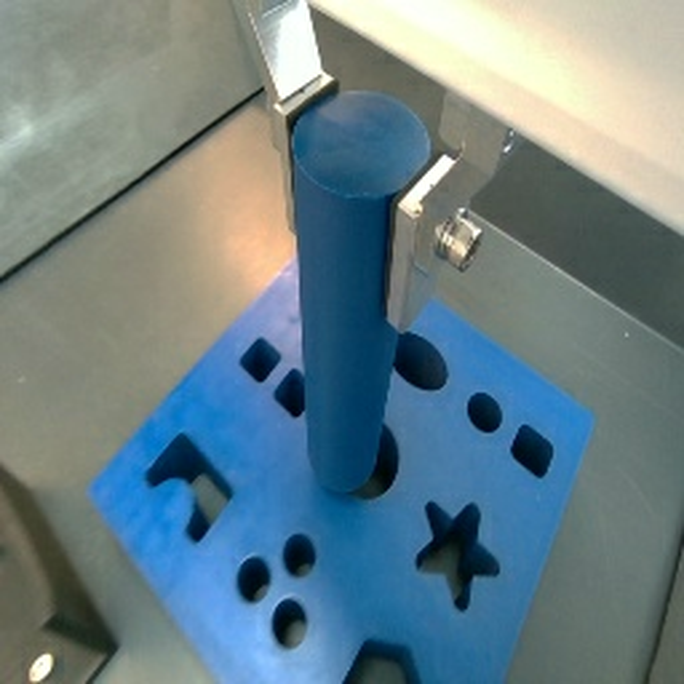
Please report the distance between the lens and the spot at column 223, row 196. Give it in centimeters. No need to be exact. ~45 cm
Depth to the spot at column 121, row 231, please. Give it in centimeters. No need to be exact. ~42 cm
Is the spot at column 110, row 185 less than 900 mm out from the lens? Yes
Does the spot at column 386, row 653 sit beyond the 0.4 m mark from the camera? No
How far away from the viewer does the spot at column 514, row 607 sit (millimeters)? ~220 mm
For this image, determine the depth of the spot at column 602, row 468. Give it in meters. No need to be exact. ~0.31 m
